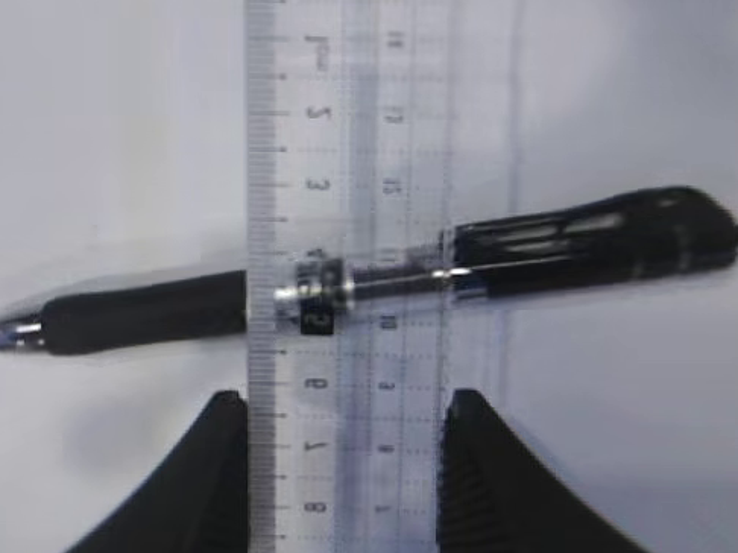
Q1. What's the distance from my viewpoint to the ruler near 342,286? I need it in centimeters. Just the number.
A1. 11.3

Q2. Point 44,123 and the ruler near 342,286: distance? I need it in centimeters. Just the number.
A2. 7.0

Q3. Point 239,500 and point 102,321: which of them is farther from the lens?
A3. point 102,321

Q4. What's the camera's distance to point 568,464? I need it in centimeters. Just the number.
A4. 14.9

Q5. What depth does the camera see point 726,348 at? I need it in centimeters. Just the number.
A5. 14.4

